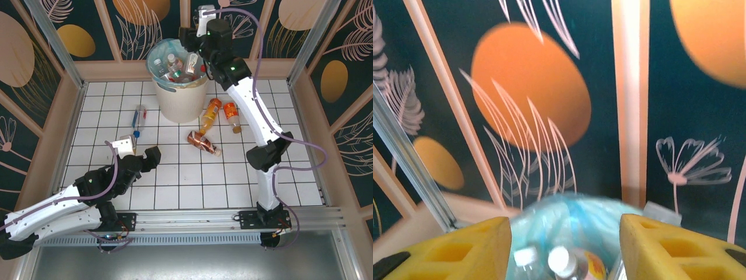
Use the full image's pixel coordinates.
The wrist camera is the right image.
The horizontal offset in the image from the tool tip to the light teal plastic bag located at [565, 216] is 6 mm right.
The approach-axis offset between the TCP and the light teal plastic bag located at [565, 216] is 184 mm.
